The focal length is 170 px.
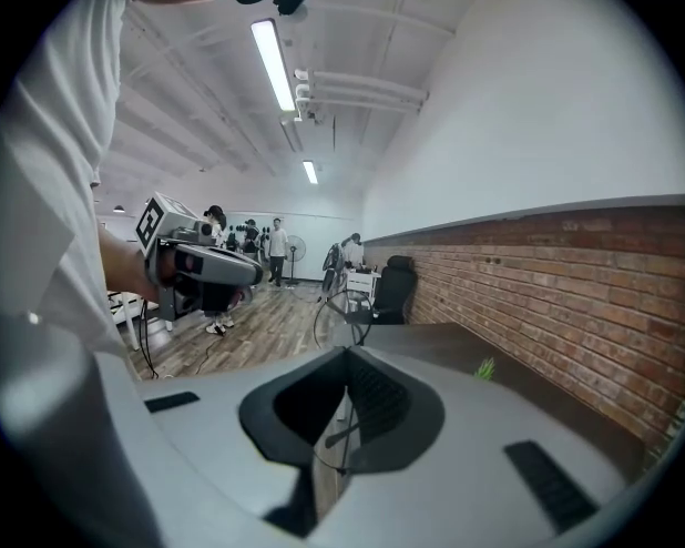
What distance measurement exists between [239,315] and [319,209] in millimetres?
3499

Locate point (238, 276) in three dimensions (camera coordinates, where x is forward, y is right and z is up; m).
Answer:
(0.168, -0.114, -0.004)

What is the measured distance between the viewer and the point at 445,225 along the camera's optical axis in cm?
111.4

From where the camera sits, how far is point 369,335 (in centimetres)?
83.5

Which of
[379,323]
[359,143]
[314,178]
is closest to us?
[379,323]

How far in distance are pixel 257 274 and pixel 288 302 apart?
357.5cm

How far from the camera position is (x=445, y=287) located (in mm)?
1234

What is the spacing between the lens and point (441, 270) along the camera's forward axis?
129.1 cm

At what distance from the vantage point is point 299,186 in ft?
14.724

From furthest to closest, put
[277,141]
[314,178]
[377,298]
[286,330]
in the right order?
1. [314,178]
2. [277,141]
3. [286,330]
4. [377,298]

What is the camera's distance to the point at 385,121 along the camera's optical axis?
1.950m

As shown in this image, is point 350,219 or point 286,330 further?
point 350,219

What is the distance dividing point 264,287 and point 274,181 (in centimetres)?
314.0

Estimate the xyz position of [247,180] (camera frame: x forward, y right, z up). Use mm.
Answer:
(4289, -2917, 2820)

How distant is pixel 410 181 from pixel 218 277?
2014 mm

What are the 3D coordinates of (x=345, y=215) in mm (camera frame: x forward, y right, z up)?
(4703, 77, 1703)

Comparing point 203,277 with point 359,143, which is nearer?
point 203,277

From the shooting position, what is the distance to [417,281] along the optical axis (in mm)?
1728

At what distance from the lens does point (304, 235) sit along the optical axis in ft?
15.569

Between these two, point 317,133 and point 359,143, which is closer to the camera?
point 317,133

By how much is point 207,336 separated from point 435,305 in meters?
2.601

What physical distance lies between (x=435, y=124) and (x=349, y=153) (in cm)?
251.0

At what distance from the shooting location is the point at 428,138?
1.181m
